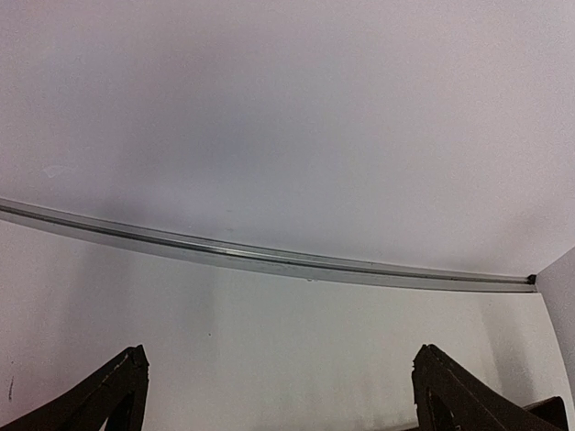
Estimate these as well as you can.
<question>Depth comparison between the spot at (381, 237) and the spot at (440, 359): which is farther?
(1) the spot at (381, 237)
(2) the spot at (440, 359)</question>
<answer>1</answer>
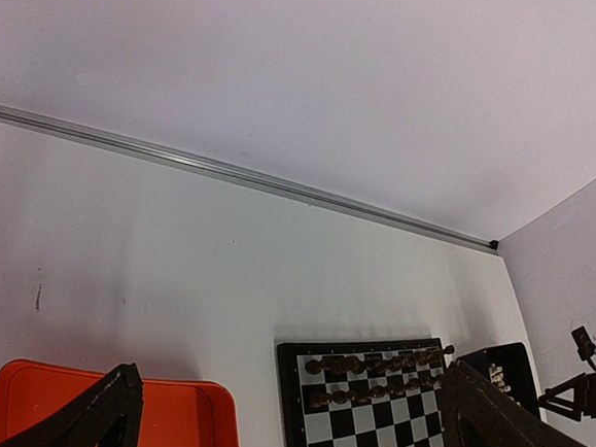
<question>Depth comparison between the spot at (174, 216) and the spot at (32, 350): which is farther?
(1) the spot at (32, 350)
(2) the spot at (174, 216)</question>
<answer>2</answer>
